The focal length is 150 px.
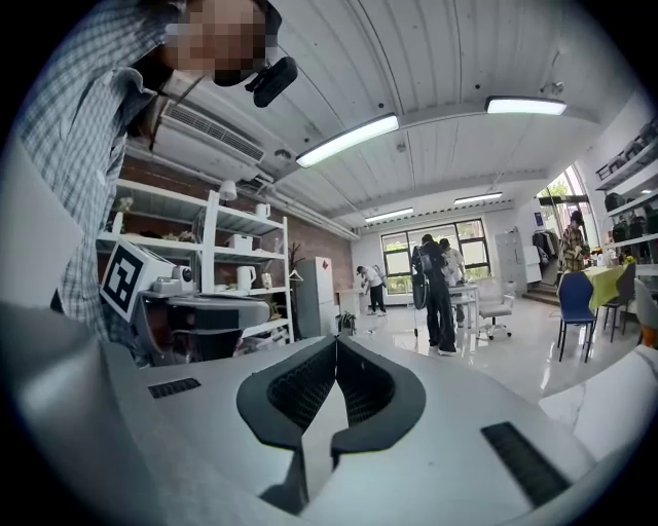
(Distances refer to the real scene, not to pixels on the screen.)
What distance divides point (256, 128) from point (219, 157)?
1.858 feet

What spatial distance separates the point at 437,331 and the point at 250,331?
2.301 meters

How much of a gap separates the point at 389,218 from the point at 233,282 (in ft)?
15.409

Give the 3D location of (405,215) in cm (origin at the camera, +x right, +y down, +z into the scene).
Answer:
(227.3, -155.5, 462.1)

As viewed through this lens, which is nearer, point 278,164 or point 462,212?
point 278,164

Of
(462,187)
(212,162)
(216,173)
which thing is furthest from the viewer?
(462,187)

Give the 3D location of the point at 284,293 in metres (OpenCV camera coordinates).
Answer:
(-0.716, 0.423, 2.141)

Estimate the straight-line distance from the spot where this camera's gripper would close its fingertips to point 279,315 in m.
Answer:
2.072

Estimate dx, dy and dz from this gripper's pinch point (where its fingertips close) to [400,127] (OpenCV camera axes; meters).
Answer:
(0.744, -1.575, 1.230)

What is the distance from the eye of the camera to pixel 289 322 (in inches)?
75.48

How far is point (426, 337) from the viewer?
2.169 meters

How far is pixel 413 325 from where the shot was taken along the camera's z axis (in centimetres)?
285.2

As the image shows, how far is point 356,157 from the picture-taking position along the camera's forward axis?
2138 millimetres

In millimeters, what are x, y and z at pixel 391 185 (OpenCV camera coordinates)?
(1175, -1628, 2934)

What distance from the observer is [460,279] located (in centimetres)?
214.5

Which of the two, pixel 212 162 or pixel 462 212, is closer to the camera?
pixel 212 162

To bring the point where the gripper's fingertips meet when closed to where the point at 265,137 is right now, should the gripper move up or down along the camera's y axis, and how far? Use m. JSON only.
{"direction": "up", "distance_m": 1.674}

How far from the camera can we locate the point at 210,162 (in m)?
1.424

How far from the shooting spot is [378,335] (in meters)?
2.619

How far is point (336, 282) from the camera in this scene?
454.5cm

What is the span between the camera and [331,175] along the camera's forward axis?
2.531 m

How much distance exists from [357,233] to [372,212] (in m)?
1.446

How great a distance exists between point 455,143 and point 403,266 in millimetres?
4006

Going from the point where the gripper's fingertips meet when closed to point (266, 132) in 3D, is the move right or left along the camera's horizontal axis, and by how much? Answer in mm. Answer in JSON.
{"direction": "left", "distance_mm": 737}

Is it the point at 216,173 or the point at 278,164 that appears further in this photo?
the point at 278,164

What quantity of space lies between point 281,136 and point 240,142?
532mm

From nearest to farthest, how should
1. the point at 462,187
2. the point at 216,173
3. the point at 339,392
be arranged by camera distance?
the point at 339,392
the point at 216,173
the point at 462,187
